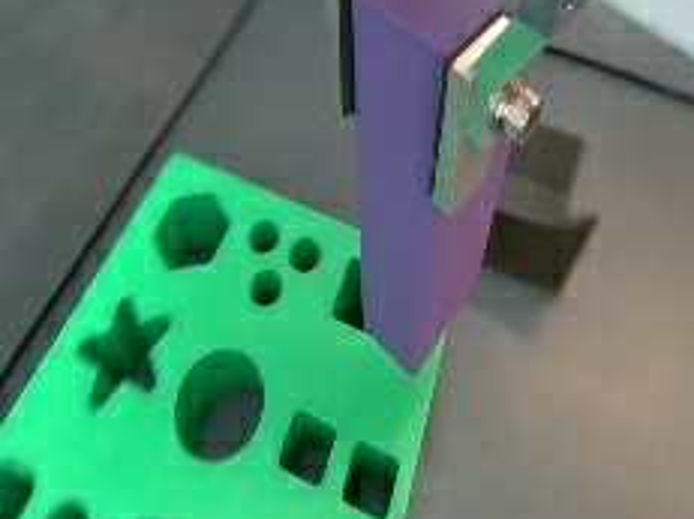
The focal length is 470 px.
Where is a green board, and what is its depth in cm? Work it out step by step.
Pixel: (166, 397)
Edges: (38, 369), (419, 453)
Size in the image = sqrt((419 - 38)^2 + (453 - 369)^2) = 390 px
Physical size: about 23.4 cm
Depth = focal length * physical size / size in the image = 470 * 23.4 / 390 = 28.2 cm
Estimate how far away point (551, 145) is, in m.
0.415
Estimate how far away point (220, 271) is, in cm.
32.0
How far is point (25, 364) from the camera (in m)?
0.333
